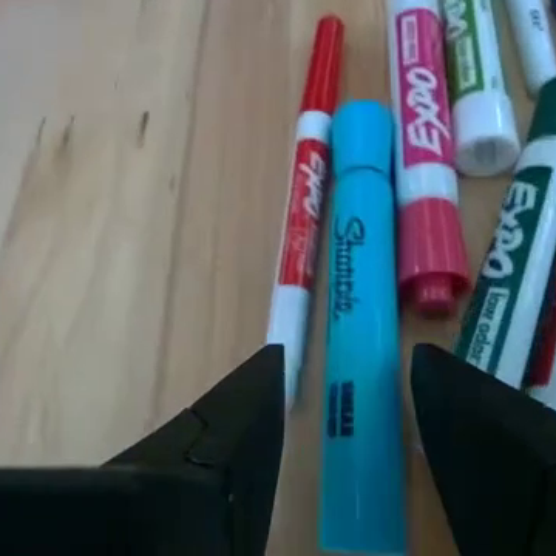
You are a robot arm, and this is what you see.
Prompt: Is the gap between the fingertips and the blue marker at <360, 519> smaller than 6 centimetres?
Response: Yep

